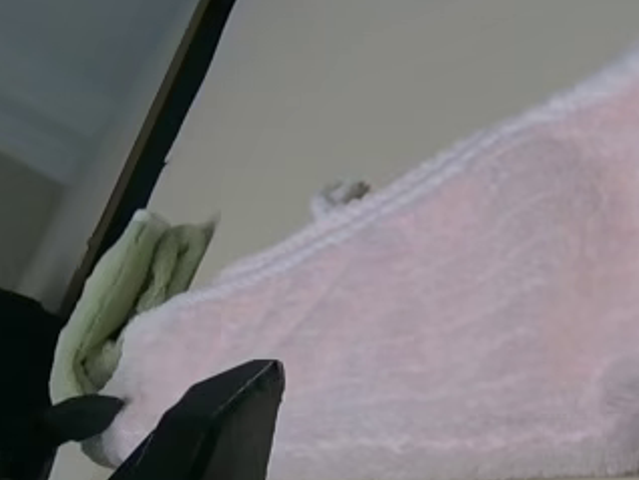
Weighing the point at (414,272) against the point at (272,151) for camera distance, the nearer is the point at (414,272).
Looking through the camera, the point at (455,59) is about 0.377 m away.
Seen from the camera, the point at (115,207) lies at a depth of 1.426 m.
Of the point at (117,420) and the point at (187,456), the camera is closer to the point at (187,456).
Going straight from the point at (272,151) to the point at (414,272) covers 0.330 m.
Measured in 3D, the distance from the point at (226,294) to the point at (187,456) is 0.292 m.
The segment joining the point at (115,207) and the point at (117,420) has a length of 1.008 m.
